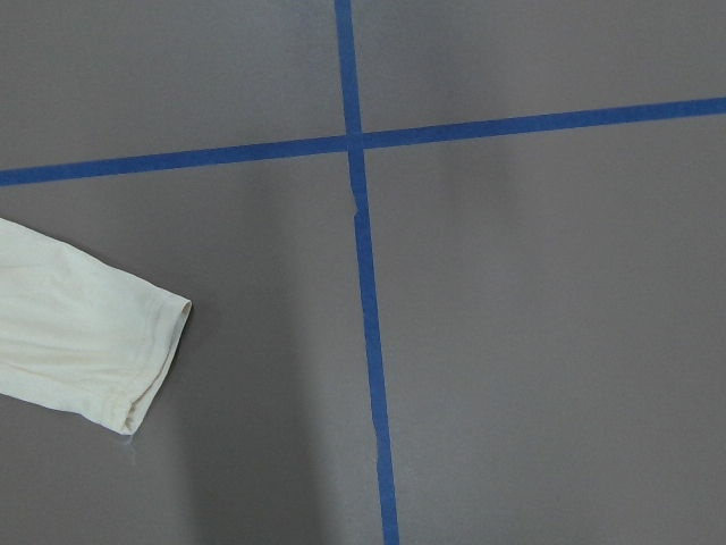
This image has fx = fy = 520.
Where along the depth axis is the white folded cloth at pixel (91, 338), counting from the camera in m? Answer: About 0.333 metres.
